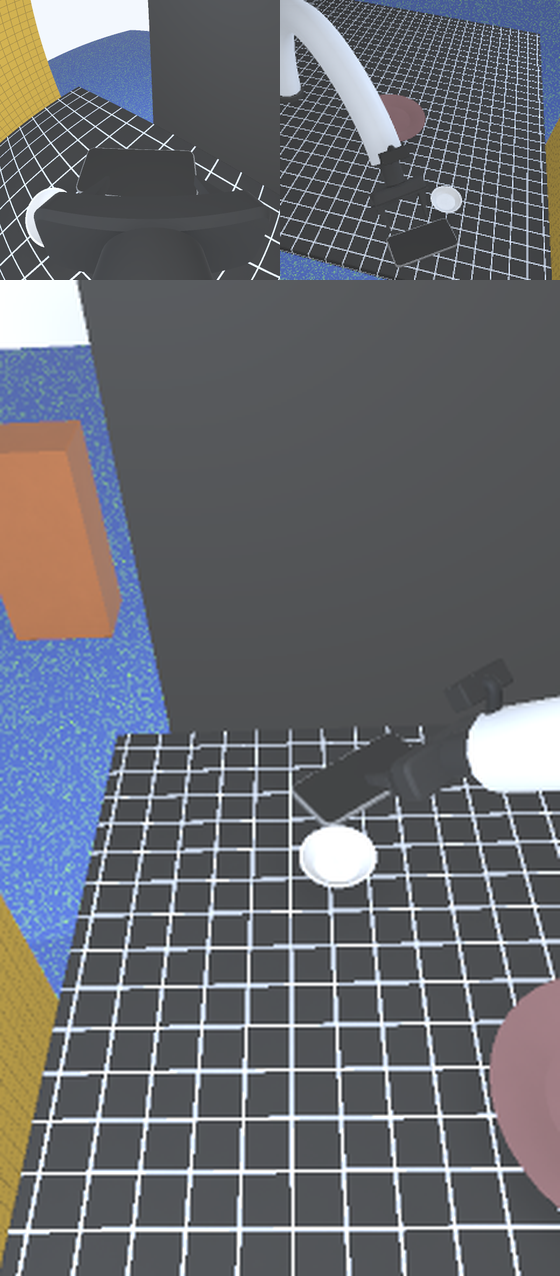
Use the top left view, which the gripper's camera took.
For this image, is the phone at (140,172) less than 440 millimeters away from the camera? yes
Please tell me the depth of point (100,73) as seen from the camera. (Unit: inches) 94.6 inches
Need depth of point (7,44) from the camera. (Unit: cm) 33.5 centimeters
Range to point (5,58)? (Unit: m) 0.355 meters
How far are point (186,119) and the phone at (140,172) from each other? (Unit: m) 0.484 meters
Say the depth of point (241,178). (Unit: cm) 18.3 centimeters
